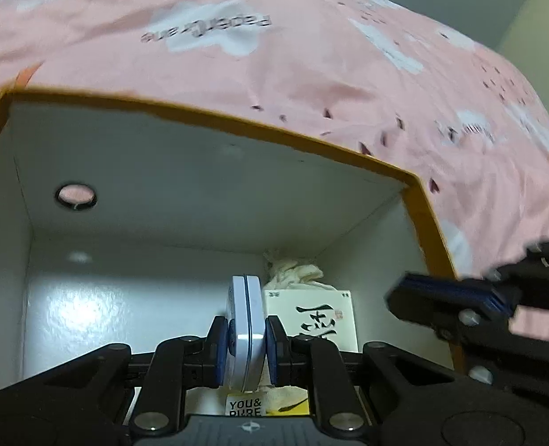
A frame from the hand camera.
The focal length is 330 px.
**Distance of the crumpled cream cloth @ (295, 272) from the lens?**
0.219 metres or so.

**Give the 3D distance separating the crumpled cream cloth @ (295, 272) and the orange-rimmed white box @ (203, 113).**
About 0.129 metres, straight-line.

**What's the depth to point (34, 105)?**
Approximately 0.094 metres.

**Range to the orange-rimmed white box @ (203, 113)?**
0.123 metres from the camera.

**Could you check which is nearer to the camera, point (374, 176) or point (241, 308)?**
Point (241, 308).

